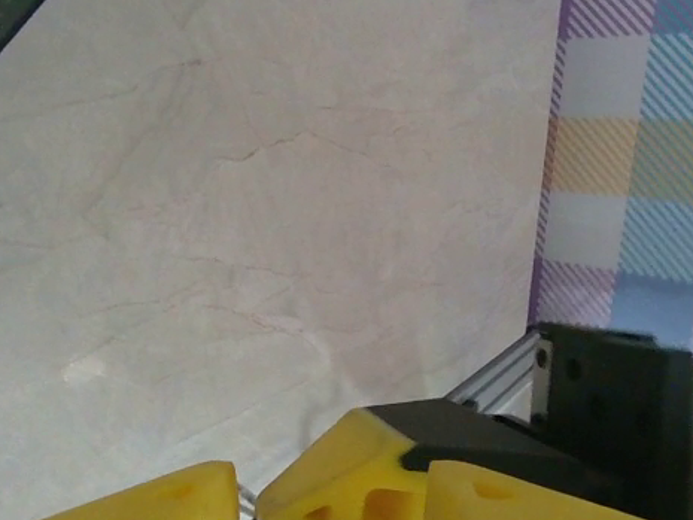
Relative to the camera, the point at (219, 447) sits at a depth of 32 centimeters.
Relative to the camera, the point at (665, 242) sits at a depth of 67 centimeters.
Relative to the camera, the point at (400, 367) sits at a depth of 47 centimeters.
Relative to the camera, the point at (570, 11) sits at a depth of 68 centimeters.
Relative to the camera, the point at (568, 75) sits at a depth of 70 centimeters.
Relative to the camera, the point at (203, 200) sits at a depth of 28 centimeters.
